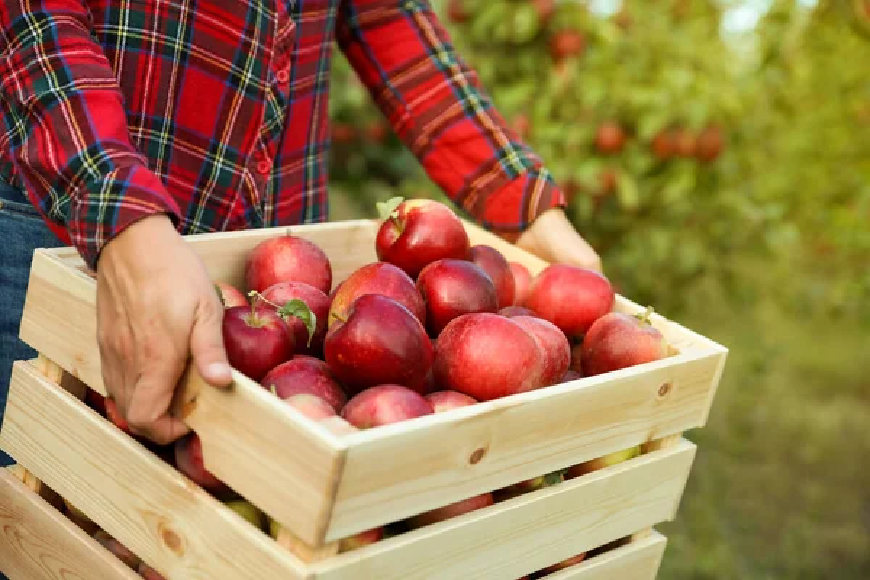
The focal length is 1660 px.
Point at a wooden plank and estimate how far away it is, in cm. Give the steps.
Pixel: (512, 440)
Opposite edges: (338, 492), (712, 379)
Size in the image = √((712 − 338)² + (492 − 379)²) = 391 px
Actual size ≈ 28.1 cm
Distance = focal length × actual size / size in the image = 1660 × 28.1 / 391 = 119.3 cm
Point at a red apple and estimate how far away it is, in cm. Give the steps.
Pixel: (487, 357)
Opposite edges: (438, 351), (543, 364)
Size in the image = √((543 − 438)² + (364 − 351)²) = 106 px
Actual size ≈ 8.0 cm
Distance = focal length × actual size / size in the image = 1660 × 8.0 / 106 = 125.3 cm
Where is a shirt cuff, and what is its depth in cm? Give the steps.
Pixel: (116, 209)
Opposite edges: (70, 235), (161, 181)
Size in the image = √((161 − 70)² + (235 − 181)²) = 106 px
Actual size ≈ 7.8 cm
Distance = focal length × actual size / size in the image = 1660 × 7.8 / 106 = 122.2 cm
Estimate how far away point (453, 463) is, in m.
1.158
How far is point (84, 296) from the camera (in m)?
1.245
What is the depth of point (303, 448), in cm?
109.0
